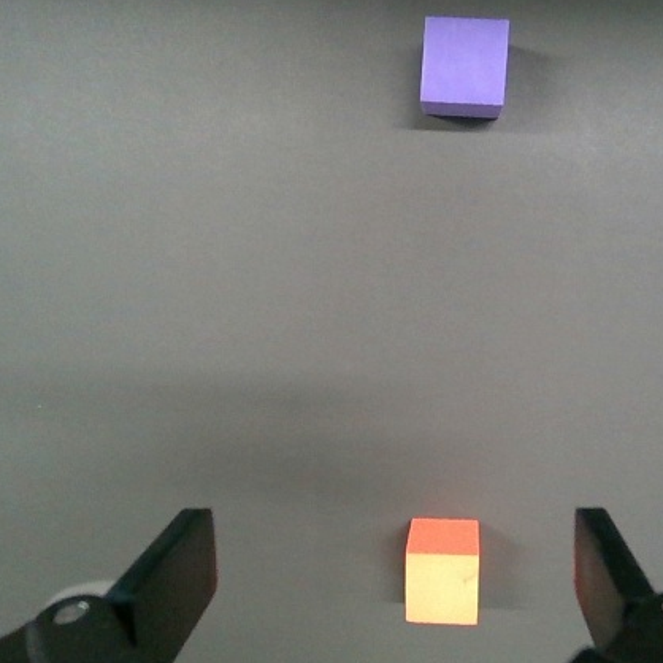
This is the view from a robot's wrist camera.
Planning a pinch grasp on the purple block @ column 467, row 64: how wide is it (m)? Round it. It measures about 0.06m.
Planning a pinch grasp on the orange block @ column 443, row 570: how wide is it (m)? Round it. It measures about 0.06m.
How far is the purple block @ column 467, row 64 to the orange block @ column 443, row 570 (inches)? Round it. Best guess: 16in.
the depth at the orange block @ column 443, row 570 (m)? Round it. Roughly 0.50m.
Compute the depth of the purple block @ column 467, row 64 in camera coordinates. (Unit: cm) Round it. Approximately 45cm.
